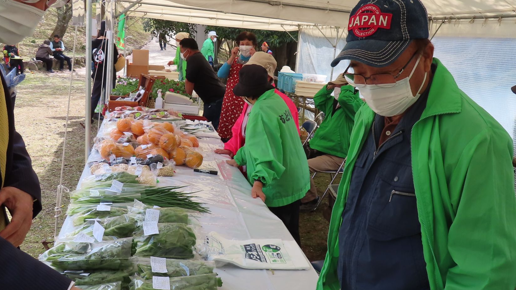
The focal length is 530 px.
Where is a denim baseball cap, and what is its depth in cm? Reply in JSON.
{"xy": [384, 28], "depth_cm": 99.5}
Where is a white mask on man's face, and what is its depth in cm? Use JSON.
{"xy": [2, 16], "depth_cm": 77.6}
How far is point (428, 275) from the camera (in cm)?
93.1
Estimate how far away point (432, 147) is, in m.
0.93
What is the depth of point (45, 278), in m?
0.69
